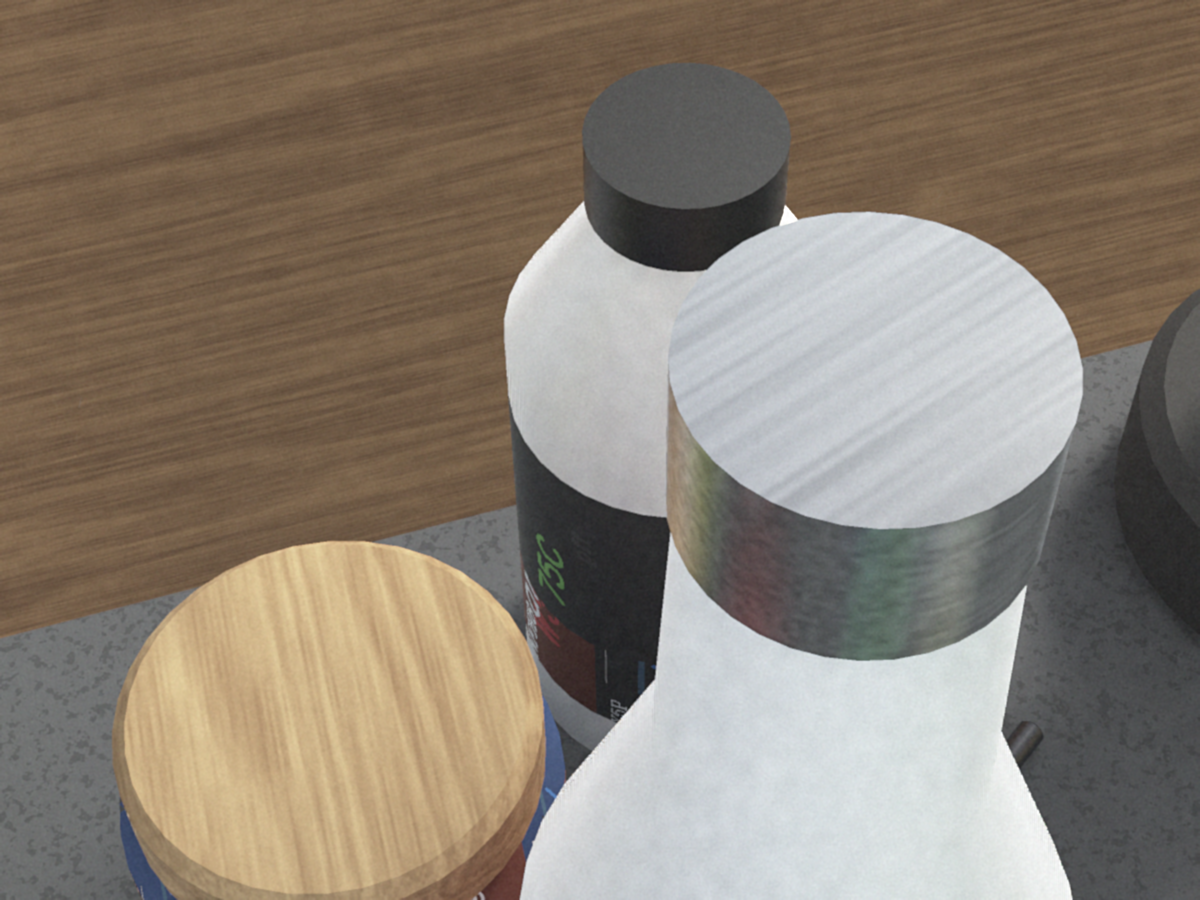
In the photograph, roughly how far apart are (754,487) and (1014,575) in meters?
0.023

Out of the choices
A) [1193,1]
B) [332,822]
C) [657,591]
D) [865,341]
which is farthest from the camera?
[1193,1]

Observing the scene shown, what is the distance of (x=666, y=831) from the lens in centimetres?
19.3

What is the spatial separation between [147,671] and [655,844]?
0.108 m

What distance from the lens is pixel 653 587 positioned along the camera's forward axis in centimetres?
34.5

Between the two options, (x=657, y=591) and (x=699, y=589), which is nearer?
(x=699, y=589)

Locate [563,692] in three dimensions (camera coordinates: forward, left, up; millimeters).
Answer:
(388, 7, -45)

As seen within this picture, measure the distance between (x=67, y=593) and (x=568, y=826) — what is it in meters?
0.757

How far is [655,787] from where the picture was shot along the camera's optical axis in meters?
0.194

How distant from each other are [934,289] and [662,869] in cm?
6.6

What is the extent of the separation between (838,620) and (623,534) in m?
0.182

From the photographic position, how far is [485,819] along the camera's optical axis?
0.877ft

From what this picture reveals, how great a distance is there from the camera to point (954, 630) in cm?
15.7

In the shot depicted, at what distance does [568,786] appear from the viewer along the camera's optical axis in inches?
9.01

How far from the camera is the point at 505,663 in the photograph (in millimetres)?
281

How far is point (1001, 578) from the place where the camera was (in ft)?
0.508

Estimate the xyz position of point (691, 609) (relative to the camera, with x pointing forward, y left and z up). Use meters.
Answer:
(0.167, -0.007, -0.013)

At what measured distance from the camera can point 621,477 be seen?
324mm

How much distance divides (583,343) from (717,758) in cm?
14.6

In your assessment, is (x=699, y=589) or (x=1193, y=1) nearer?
(x=699, y=589)

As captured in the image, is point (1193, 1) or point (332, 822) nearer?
point (332, 822)

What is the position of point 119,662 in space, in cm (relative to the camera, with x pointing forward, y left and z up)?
(41.0, 9.4, -4.1)

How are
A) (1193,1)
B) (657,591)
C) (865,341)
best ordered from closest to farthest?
(865,341) → (657,591) → (1193,1)
